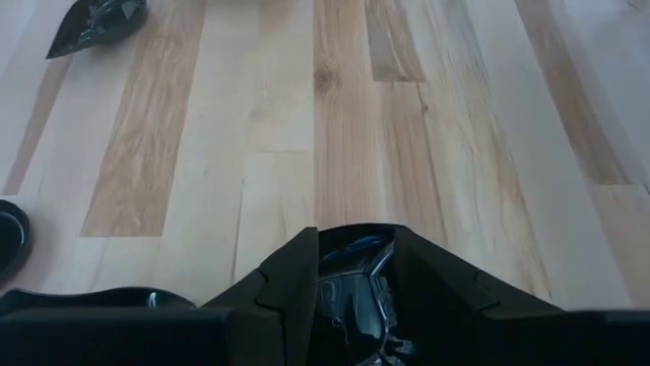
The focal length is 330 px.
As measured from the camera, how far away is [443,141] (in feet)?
0.73

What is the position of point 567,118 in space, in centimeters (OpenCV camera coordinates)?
(17.3, -4.7, 23.6)

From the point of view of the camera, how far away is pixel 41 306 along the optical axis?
0.459 ft

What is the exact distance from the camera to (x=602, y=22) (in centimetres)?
28.0

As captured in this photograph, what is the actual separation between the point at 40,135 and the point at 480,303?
27.0cm

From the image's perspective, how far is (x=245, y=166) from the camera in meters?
0.21

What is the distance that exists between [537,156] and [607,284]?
0.279 feet

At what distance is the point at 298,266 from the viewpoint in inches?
3.00

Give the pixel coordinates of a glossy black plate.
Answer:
[350,275]

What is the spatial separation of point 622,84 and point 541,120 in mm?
80

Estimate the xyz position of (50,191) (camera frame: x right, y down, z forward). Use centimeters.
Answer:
(-16.6, 0.5, 19.8)

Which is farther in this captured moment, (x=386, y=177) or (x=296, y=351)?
(x=386, y=177)

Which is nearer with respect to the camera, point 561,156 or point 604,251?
point 604,251

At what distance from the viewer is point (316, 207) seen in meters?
0.20

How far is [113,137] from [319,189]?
140 millimetres

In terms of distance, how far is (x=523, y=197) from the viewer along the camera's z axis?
0.683ft

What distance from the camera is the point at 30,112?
222 millimetres
